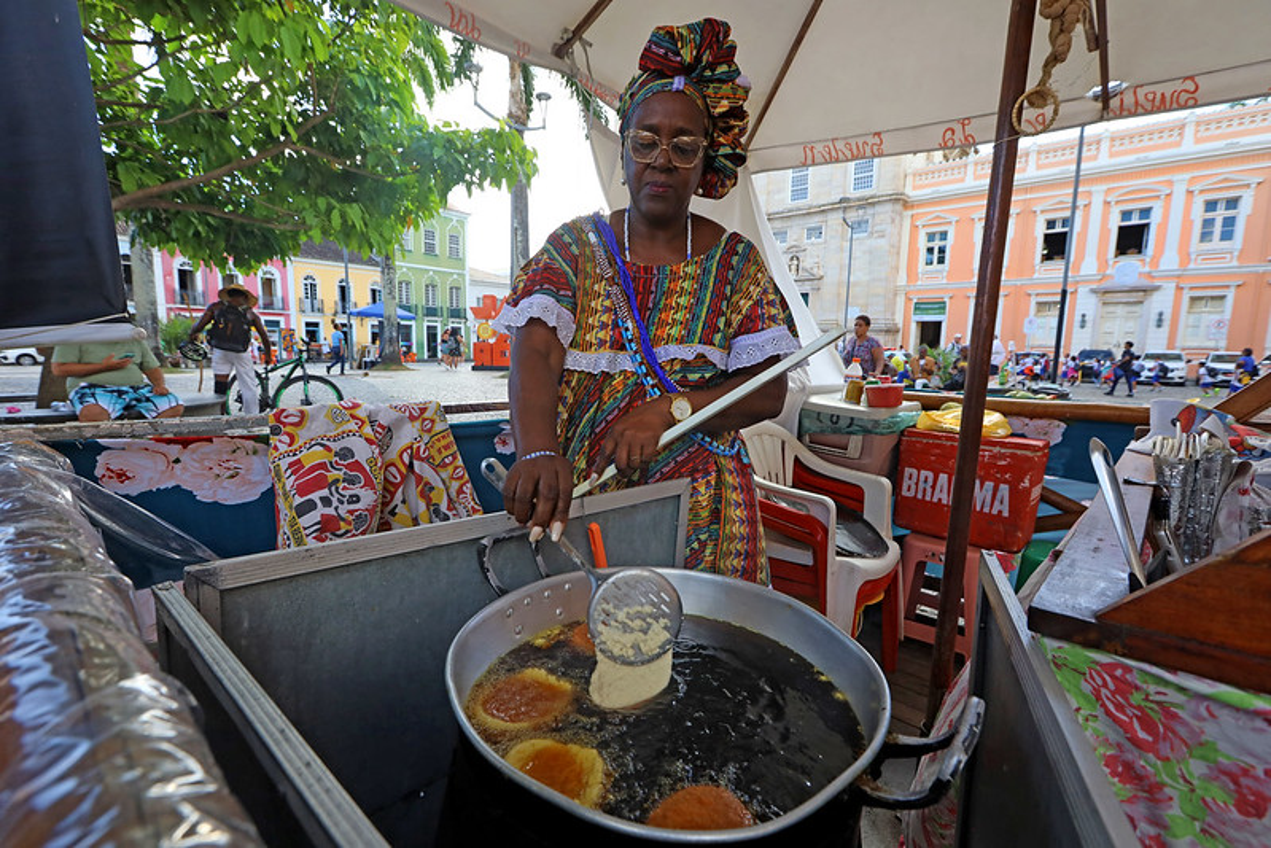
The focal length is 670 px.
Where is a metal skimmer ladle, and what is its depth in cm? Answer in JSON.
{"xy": [621, 602], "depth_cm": 89.5}
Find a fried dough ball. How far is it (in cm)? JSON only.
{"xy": [562, 769], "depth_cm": 71.9}
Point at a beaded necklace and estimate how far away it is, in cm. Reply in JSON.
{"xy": [645, 344], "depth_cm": 112.1}
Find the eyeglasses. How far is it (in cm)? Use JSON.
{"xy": [673, 148], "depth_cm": 107.6}
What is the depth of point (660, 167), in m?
1.084
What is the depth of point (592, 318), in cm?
113.8
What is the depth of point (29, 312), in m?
1.276
